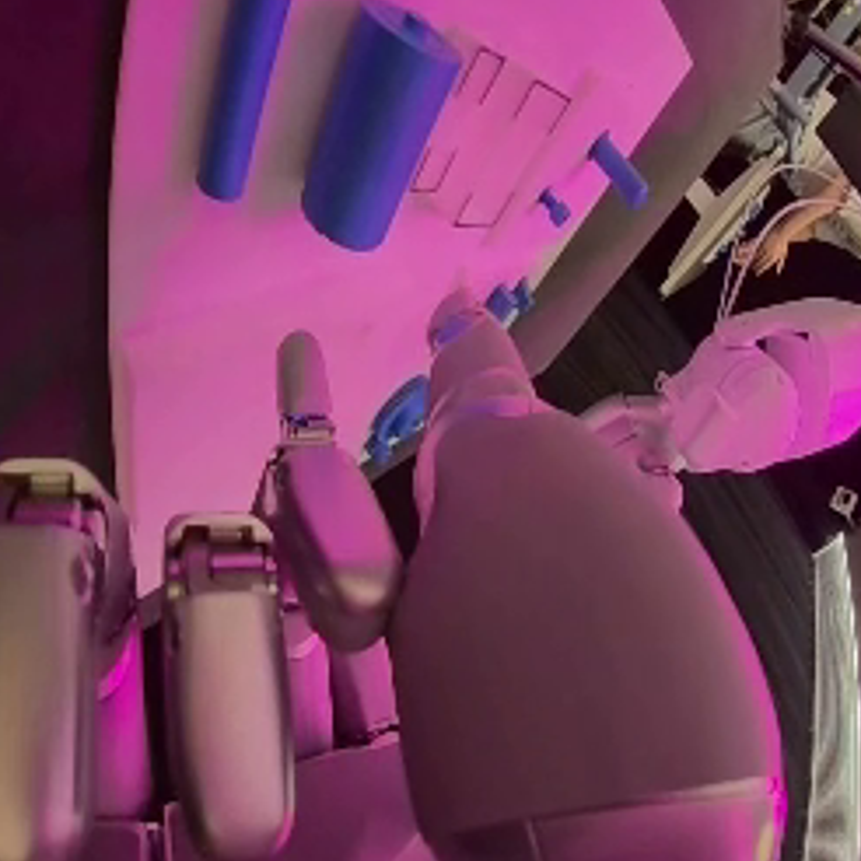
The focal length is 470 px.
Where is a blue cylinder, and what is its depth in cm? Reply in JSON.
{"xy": [397, 75], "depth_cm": 10.9}
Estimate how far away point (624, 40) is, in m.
0.206
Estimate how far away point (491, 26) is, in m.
0.149
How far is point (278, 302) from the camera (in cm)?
19.3
